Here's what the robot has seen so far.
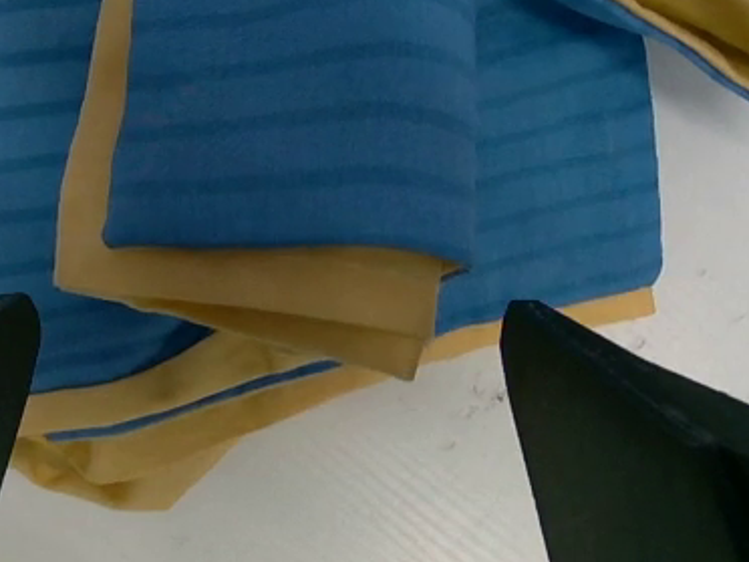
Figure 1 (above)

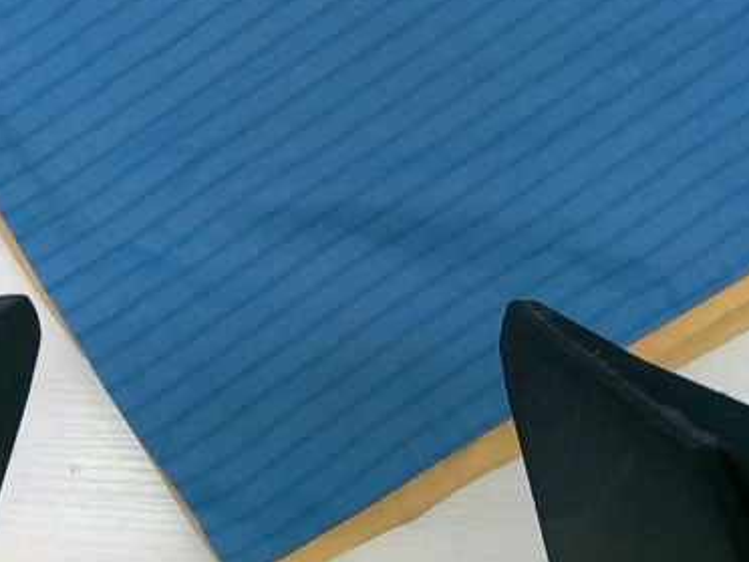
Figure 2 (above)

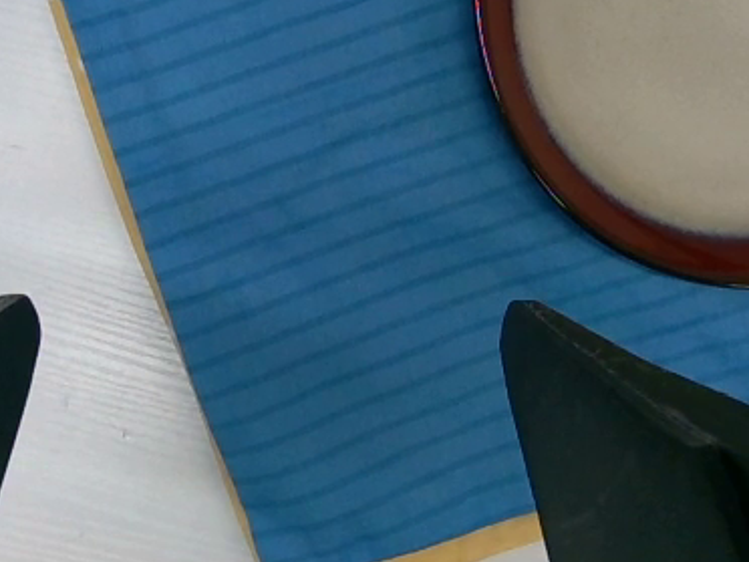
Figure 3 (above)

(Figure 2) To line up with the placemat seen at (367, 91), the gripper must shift right.
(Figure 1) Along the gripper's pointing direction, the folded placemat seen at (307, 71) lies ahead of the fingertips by 3.5 centimeters.
